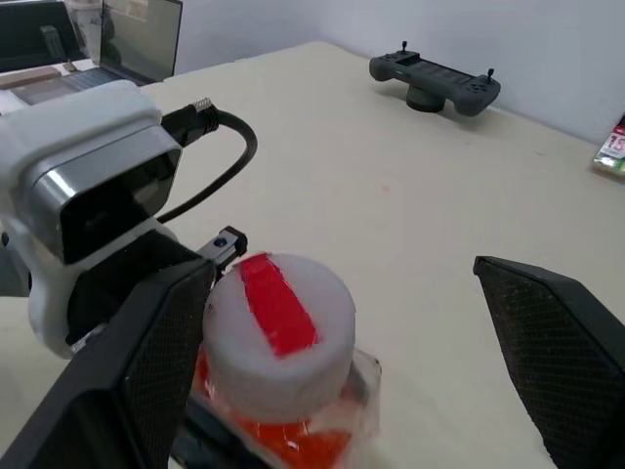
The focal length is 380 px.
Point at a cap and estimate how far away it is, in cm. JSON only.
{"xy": [277, 333], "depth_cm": 9.7}
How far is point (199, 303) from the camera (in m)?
0.086
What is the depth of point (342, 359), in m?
0.097
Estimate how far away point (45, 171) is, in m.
0.093
